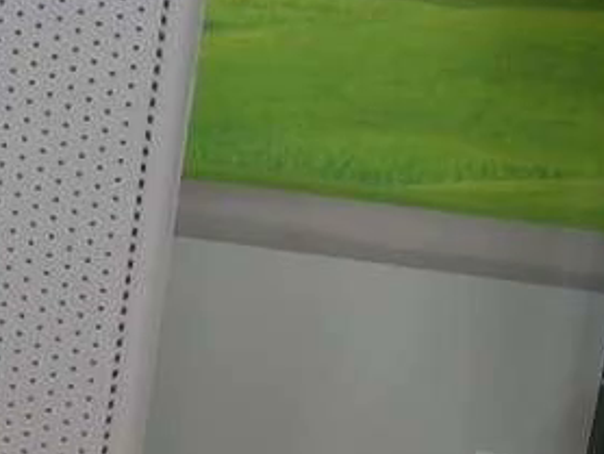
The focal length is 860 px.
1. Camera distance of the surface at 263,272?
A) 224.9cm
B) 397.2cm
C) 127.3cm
C) 127.3cm
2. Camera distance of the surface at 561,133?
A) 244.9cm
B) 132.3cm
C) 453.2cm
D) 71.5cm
B) 132.3cm
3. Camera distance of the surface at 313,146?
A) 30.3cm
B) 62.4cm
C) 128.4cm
C) 128.4cm
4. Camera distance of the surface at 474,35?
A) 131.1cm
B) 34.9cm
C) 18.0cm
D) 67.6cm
A) 131.1cm
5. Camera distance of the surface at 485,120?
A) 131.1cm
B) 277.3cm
A) 131.1cm
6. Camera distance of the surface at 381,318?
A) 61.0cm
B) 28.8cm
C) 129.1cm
C) 129.1cm
